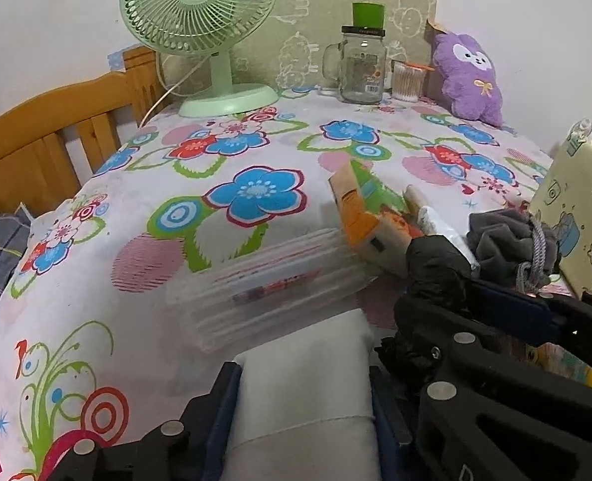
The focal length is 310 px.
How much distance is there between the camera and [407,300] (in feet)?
0.372

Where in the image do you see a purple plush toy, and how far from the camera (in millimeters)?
(470, 79), 446 millimeters

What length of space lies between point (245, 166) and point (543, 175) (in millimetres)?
392

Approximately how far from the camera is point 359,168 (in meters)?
0.185

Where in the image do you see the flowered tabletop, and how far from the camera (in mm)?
(96, 293), 167 mm

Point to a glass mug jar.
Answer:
(363, 69)

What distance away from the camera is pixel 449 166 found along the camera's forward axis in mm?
297

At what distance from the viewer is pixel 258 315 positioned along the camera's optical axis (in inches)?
5.83

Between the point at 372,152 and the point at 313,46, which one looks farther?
the point at 313,46

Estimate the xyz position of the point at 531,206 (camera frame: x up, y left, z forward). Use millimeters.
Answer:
(39, -199, 206)

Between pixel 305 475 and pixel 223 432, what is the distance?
0.090 feet

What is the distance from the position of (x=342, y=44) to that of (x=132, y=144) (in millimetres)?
356

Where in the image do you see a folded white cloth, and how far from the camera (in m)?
(303, 437), 0.075 m

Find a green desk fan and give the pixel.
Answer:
[201,19]

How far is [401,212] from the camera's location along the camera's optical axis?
177 mm

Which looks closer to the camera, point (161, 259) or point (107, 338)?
point (107, 338)

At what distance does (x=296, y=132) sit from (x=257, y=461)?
0.346 meters

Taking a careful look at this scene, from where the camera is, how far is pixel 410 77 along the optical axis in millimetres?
492

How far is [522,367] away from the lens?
0.059 m

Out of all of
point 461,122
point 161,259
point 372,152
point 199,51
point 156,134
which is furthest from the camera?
point 461,122

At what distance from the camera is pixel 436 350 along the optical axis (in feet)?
0.274

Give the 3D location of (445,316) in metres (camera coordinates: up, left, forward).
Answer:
(-0.024, -0.051, 0.094)
